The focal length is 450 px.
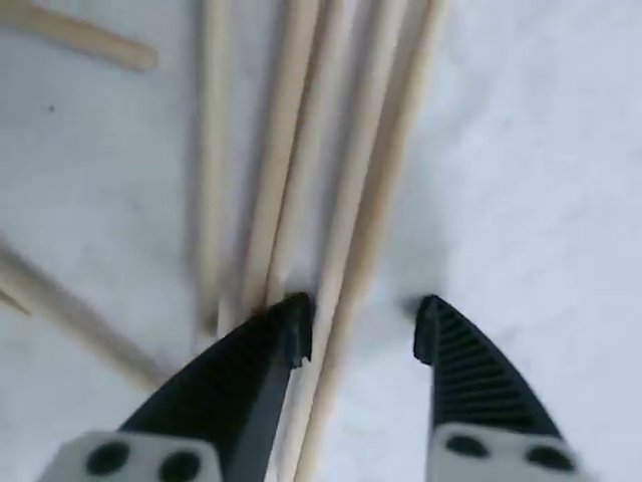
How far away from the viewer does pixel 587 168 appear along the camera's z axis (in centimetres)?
11.5

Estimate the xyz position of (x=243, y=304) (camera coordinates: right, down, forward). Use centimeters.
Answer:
(-2.4, 1.8, 12.6)

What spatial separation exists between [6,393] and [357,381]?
0.10 m

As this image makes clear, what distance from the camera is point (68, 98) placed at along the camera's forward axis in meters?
0.11

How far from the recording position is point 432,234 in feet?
0.40

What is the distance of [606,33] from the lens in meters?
0.10

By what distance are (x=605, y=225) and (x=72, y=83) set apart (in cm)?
13.8

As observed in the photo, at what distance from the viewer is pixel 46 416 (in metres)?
0.14

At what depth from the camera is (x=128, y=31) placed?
101mm

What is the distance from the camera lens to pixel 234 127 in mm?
109

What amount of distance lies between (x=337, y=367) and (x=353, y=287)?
27mm

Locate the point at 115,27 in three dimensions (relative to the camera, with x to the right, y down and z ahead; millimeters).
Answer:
(-48, -48, 101)

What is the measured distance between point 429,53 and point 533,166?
0.127ft

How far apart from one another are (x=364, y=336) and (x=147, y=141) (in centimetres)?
7.8

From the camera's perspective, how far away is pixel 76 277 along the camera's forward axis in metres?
0.12

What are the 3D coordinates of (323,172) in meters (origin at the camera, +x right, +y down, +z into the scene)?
(-0.002, -0.017, 0.114)

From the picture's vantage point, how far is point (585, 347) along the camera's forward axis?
0.443ft

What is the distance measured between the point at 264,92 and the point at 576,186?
3.24 inches
